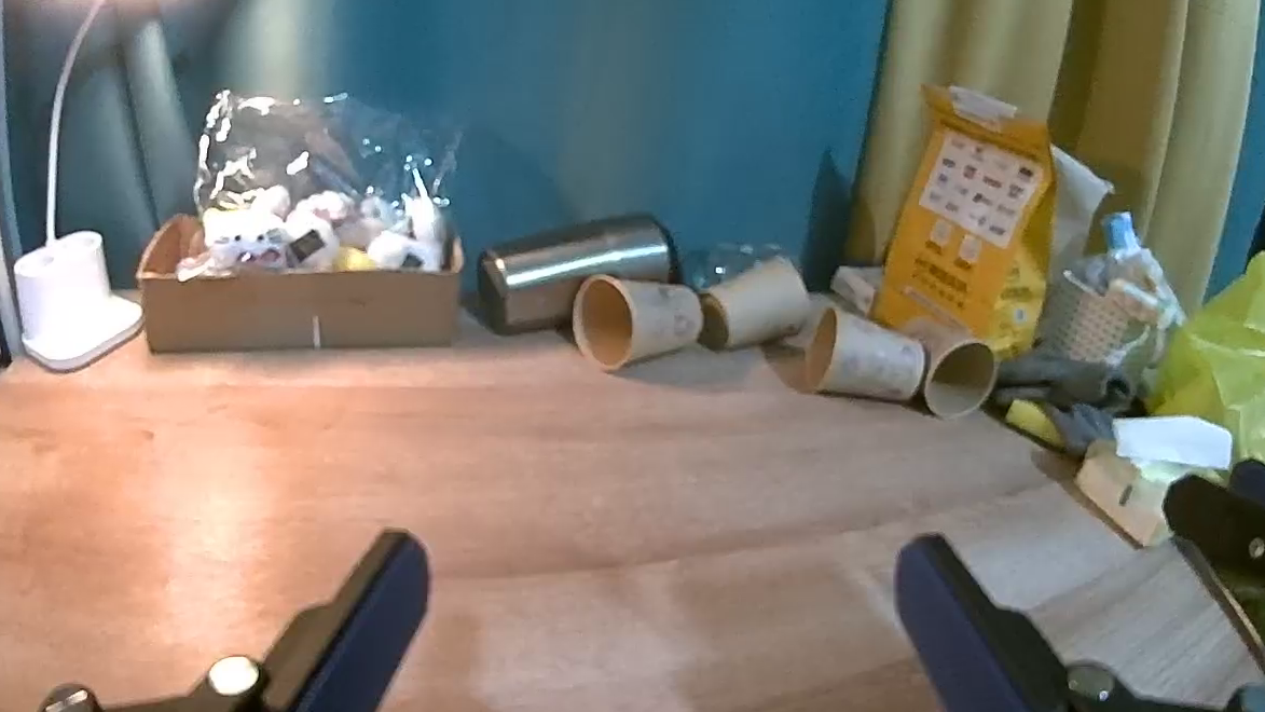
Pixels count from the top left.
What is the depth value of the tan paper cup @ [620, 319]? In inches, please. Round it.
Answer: 20
